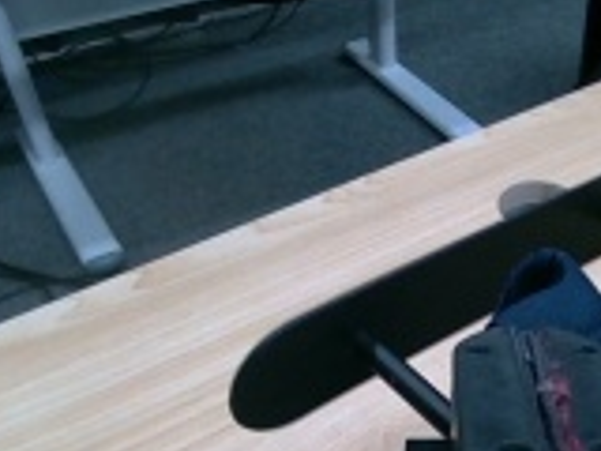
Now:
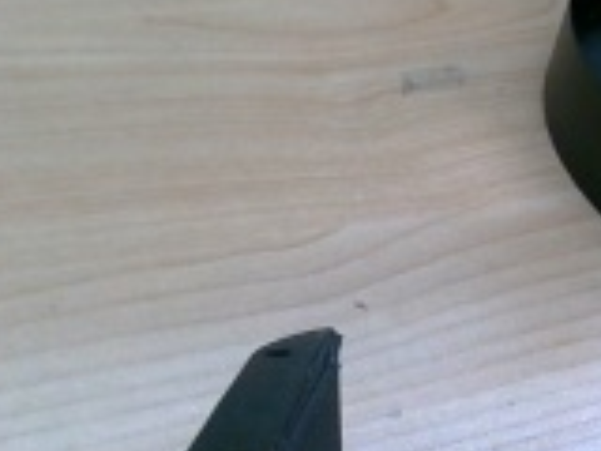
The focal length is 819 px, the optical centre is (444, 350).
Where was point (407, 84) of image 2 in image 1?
out of view
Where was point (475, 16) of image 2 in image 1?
out of view
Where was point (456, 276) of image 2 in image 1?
out of view
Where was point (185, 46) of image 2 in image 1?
out of view
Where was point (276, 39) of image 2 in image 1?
out of view
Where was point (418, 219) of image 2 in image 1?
out of view
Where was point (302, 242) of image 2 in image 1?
out of view
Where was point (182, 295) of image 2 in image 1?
out of view
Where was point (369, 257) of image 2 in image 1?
out of view
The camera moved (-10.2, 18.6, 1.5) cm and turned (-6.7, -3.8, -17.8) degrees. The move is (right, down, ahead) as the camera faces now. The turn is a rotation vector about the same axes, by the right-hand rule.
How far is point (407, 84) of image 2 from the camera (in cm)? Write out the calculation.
Same point in image 1: out of view, so can't triangulate
Depth ≈ 25.1 cm
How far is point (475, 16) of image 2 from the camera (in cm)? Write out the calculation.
Same point in image 1: out of view, so can't triangulate
Depth ≈ 27.7 cm
